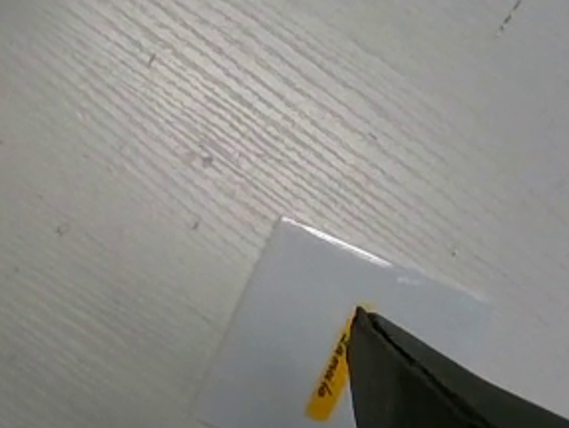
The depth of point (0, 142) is 269 mm.
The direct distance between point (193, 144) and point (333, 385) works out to 95 mm.
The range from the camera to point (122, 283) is 268 mm.
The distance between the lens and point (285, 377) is 263 mm.
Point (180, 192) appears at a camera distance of 271 mm.
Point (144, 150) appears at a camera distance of 271 mm.
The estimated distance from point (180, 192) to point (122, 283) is 38 mm.
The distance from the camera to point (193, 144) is 272 mm.
